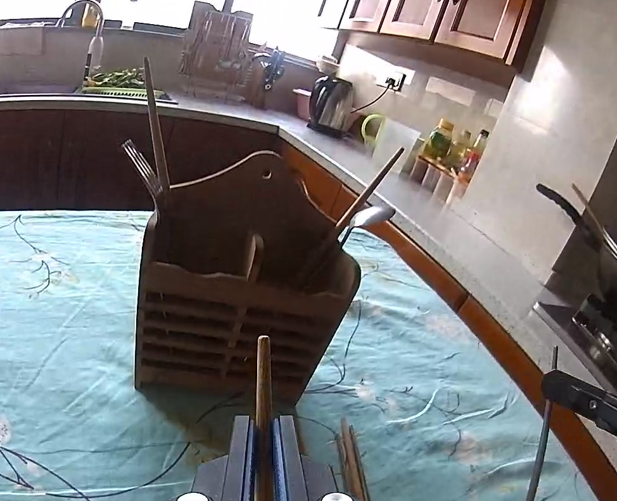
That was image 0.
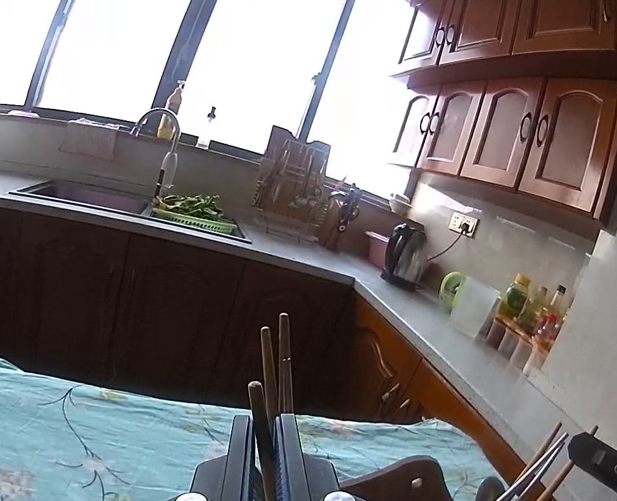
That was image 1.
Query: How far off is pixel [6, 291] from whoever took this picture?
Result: 94.9 cm
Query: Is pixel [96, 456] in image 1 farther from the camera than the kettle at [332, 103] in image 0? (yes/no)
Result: No
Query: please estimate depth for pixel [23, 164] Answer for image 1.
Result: 135.5 cm
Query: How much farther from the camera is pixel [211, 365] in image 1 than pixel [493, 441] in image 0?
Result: 83.8 cm
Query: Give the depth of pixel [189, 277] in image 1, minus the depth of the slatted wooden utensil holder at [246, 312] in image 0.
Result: 84.3 cm
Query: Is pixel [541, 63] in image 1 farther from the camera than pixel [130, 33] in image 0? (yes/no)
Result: No
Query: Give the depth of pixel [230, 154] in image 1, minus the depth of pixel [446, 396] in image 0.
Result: 135.9 cm
